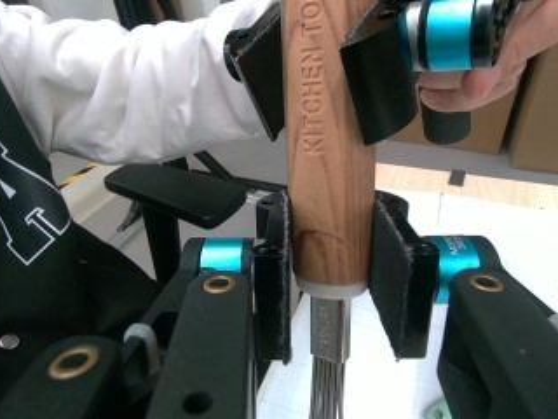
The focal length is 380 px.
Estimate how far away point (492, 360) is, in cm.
5.5
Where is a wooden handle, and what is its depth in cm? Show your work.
Location: (332, 161)
Edges: (289, 150), (369, 146)
Size in pixels = sqrt((369 - 289)**2 + (150 - 146)**2) = 80 px
Actual size ~ 2.1 cm
Depth = focal length * actual size / size in pixels = 380 * 2.1 / 80 = 10.0 cm
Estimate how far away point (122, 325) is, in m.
0.438
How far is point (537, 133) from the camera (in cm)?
162.8
